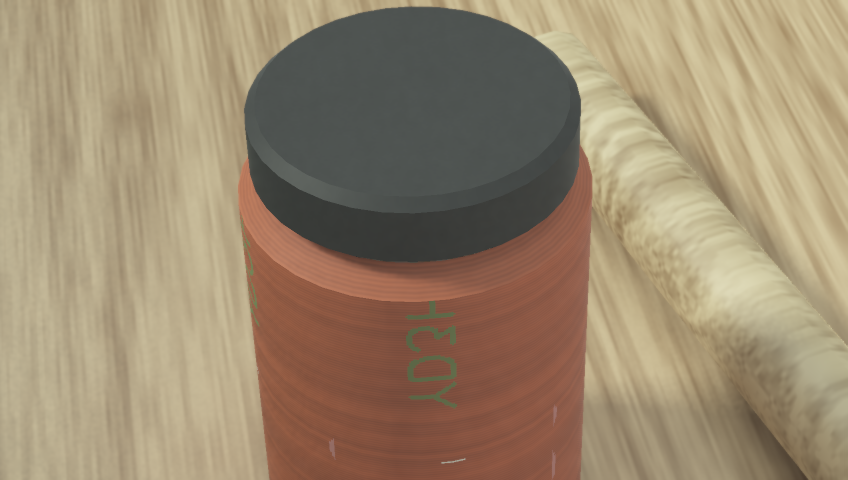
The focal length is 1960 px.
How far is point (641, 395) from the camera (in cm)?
44.9
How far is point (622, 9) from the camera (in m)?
0.57
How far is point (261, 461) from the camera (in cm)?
43.7
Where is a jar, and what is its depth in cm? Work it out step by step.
Position in the image: (417, 251)
Edge pixels: (243, 243), (589, 243)
Size in the image = 589 - 243 = 346 px
Real size ~ 6.4 cm
Depth = focal length * real size / size in the image = 1960 * 6.4 / 346 = 36.3 cm
